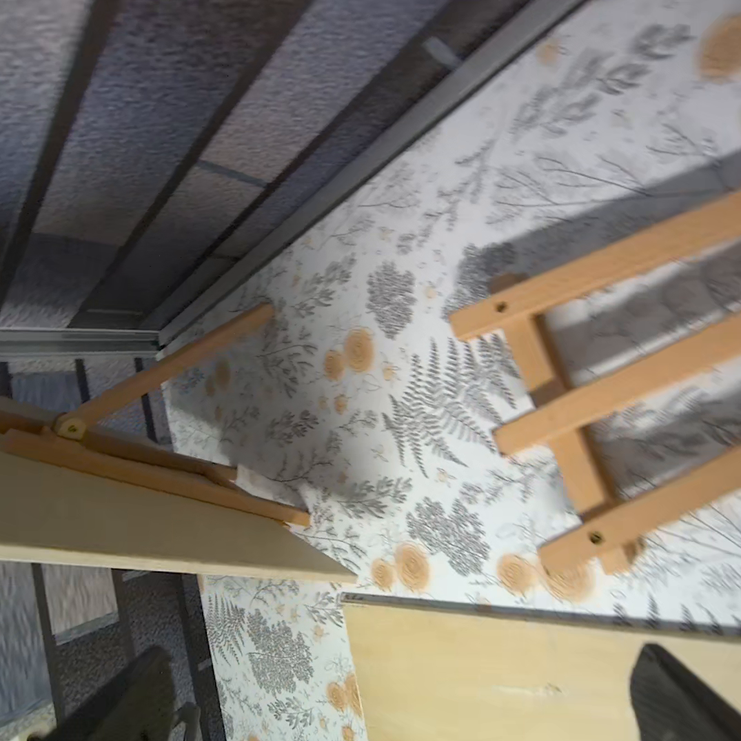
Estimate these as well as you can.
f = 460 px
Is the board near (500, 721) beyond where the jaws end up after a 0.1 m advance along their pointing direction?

yes

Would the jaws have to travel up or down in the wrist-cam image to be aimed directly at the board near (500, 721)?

down

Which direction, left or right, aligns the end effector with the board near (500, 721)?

right

